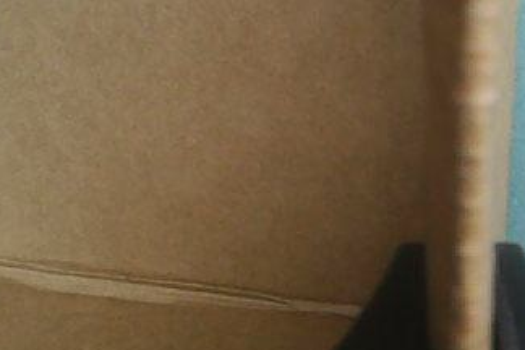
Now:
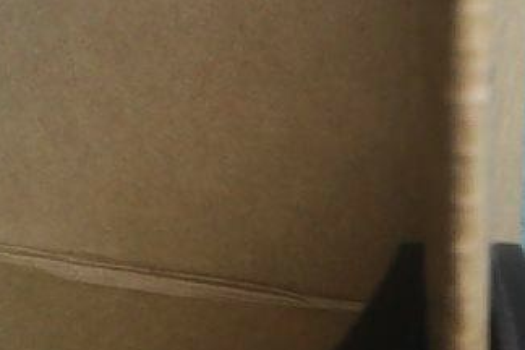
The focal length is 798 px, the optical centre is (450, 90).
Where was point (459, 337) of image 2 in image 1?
moved
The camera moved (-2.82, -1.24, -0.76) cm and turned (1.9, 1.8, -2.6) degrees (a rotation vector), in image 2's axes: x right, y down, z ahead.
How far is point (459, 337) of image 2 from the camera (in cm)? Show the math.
Same point in image 1: it moved, so can't triangulate
Depth ≈ 9.2 cm
